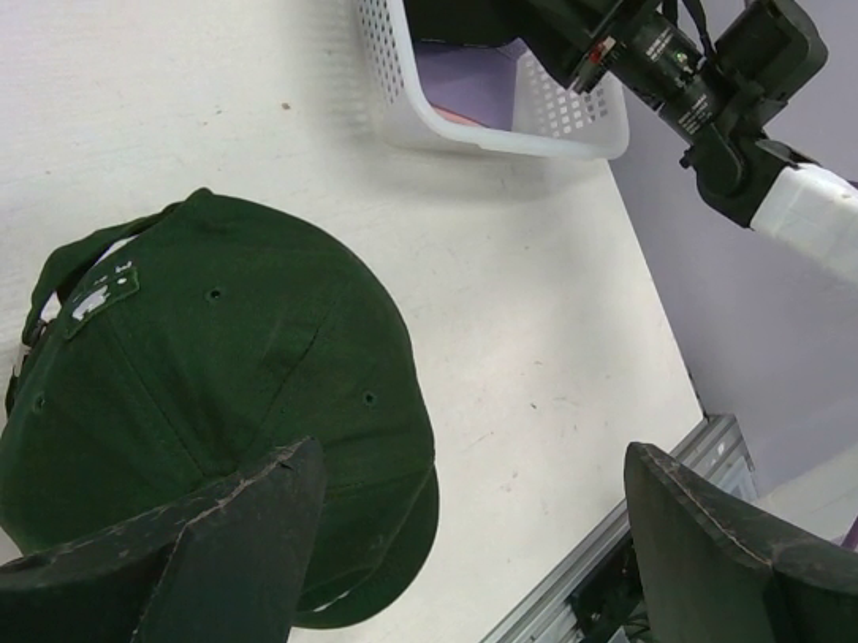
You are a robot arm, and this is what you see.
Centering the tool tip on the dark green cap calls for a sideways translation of 9 centimeters to the left.
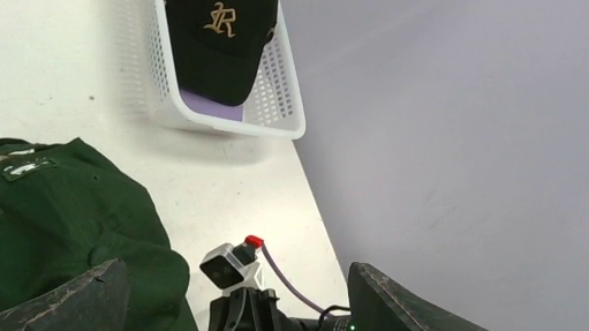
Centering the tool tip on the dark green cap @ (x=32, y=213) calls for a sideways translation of 13 centimeters to the left.
